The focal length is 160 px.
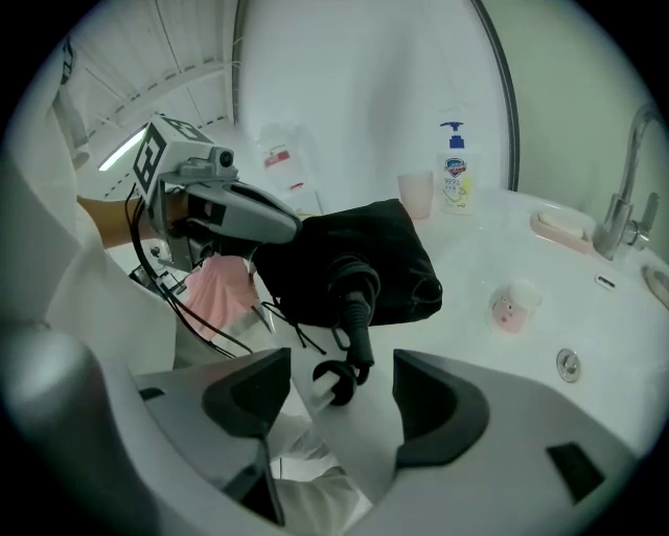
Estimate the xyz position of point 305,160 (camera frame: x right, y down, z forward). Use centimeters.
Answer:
(-20.5, -78.1, 95.0)

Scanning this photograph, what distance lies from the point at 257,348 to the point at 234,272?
654 millimetres

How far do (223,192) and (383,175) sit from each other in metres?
0.575

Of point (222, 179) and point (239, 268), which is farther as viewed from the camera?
point (239, 268)

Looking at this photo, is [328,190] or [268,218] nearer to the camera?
[268,218]

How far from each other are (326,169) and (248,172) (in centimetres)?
60.1

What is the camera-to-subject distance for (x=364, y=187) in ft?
2.115

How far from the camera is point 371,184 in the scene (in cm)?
59.6

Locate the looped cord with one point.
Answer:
(358,333)

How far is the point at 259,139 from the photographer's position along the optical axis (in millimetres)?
816

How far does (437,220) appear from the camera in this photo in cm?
30.6

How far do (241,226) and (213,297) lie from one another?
1.029 metres

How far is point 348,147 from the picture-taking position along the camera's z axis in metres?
0.574

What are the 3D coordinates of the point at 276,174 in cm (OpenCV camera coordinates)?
(-40.9, -68.8, 95.5)

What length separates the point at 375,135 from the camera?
1.434 ft

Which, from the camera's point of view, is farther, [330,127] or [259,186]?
[259,186]

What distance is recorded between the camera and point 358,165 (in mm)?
598

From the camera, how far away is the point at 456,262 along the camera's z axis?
249 mm
